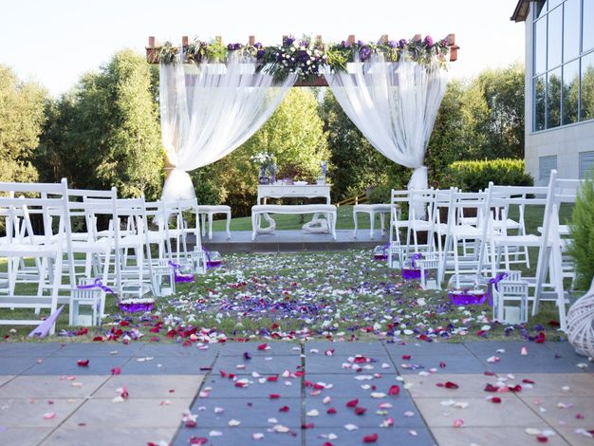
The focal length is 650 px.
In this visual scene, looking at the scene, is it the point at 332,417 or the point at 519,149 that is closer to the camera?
the point at 332,417

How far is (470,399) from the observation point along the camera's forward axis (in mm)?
2407

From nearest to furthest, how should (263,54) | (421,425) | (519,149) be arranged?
(421,425) < (263,54) < (519,149)

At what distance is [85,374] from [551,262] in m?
3.20

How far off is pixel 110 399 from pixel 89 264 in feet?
7.87

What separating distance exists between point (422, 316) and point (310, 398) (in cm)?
177

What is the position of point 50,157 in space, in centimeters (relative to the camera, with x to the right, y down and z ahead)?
(-758, -200, 1984)

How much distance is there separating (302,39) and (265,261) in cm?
317

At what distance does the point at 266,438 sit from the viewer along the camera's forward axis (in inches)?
80.2

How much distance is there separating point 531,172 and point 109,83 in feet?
41.5

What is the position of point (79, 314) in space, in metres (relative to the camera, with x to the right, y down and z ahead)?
(-1.31, 0.55, 3.89)

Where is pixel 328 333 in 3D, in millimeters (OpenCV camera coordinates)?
(176, 611, 3568)

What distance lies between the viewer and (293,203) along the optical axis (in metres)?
18.6

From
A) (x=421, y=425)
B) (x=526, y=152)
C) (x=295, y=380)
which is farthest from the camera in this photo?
(x=526, y=152)

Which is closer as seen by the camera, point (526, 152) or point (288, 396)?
point (288, 396)

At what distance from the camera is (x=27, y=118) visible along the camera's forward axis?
1778cm

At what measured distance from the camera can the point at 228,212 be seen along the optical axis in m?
8.92

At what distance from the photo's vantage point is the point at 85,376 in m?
2.75

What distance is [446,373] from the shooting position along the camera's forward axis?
2.76m

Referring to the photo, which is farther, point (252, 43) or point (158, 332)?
point (252, 43)

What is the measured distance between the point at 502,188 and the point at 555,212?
1.48 feet

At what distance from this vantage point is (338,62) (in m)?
8.66

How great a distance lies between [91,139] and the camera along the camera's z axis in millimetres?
19577
